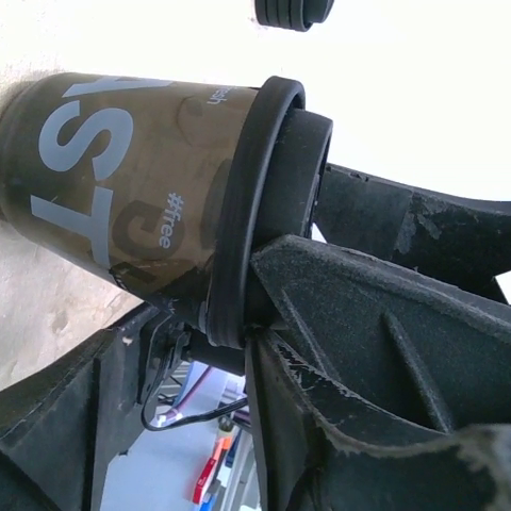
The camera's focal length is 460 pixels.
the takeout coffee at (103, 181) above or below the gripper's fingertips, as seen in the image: above
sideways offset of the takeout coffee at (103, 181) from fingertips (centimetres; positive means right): -2.4
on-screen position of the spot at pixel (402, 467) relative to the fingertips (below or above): below
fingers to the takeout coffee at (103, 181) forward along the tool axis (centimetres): 2.8
